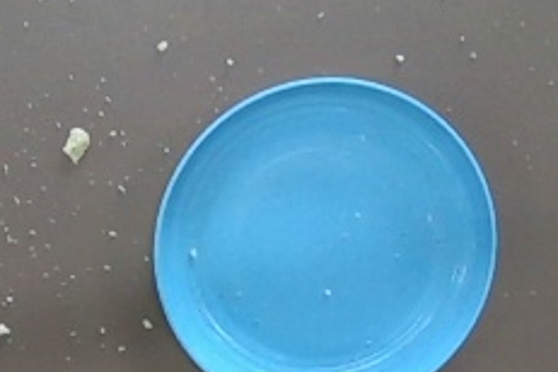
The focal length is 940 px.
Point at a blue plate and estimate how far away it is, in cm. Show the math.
Position in the image: (327, 221)
Endpoints: (155, 246), (496, 246)
Size in pixels = 496 − 155 = 341 px
Actual size ≈ 19.7 cm
Depth = focal length × actual size ÷ size in pixels = 940 × 19.7 ÷ 341 = 54.3 cm
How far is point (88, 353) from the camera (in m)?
0.58
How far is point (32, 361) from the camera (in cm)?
58.1
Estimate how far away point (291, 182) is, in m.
0.55
